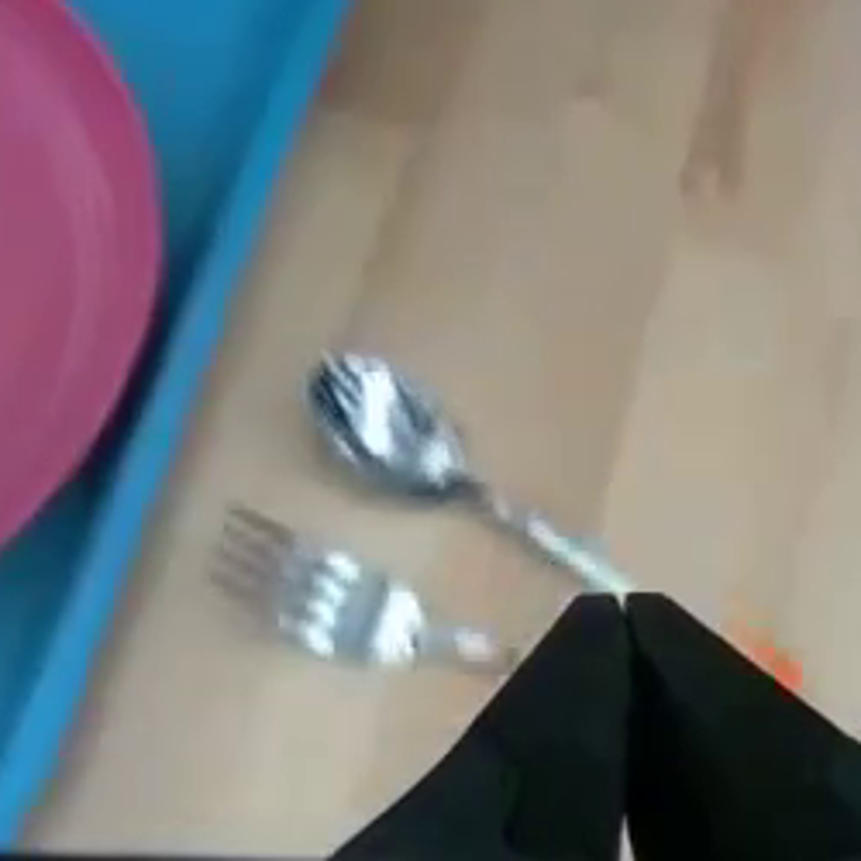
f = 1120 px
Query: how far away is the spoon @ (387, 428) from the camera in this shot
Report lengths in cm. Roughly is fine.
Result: It's roughly 34cm from the lens.
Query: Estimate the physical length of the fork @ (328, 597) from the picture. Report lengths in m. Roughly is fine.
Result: I'd guess 0.08m.
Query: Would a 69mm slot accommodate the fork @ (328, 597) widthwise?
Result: yes
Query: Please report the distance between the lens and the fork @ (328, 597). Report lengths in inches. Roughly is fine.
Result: About 13in from the camera.
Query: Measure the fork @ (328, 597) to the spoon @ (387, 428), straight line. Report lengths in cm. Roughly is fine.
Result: The distance is about 5cm.
